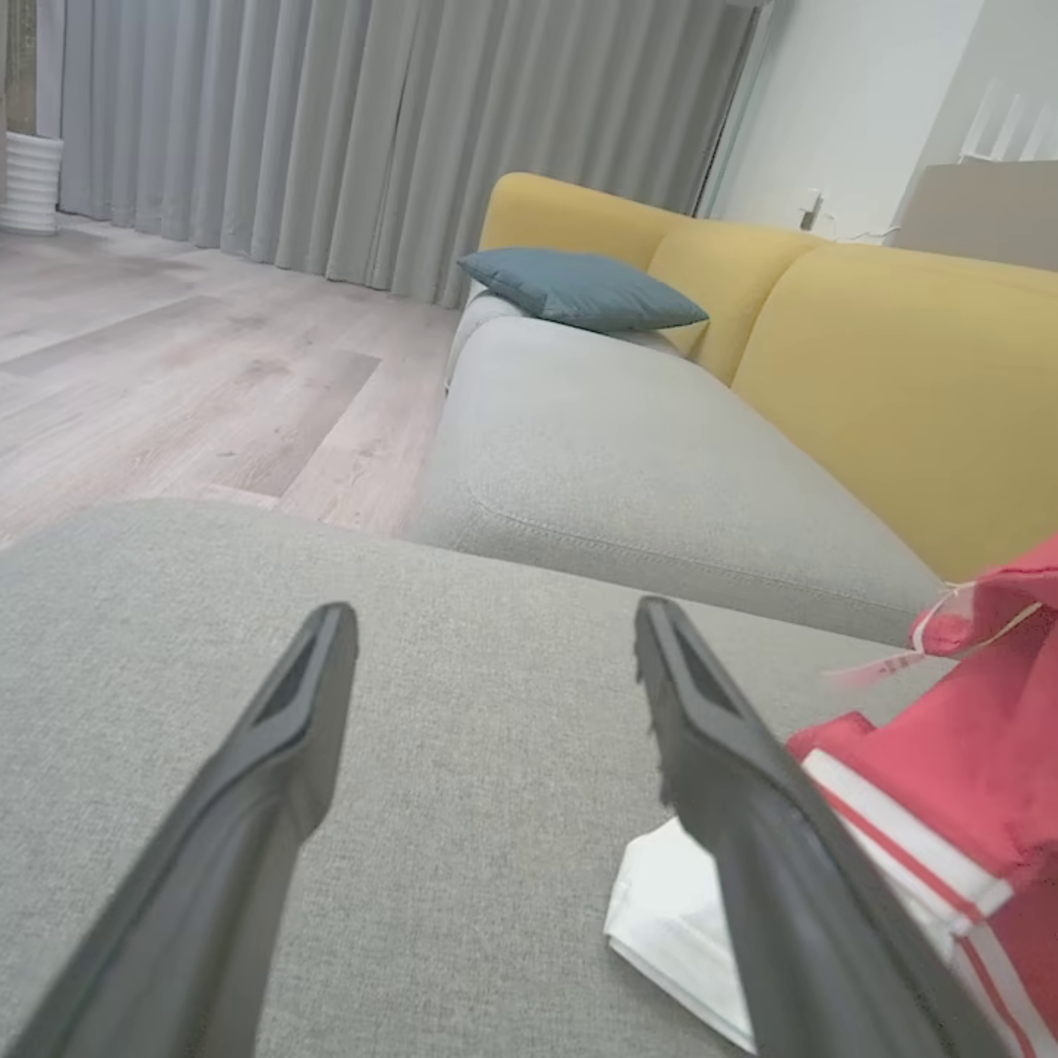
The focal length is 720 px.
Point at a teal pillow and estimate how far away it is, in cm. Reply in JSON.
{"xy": [585, 291], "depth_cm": 163.5}
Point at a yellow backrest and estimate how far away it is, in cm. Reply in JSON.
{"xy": [977, 384], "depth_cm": 84.5}
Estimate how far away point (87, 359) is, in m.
1.698
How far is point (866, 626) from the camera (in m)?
0.673
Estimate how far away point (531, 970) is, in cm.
22.2
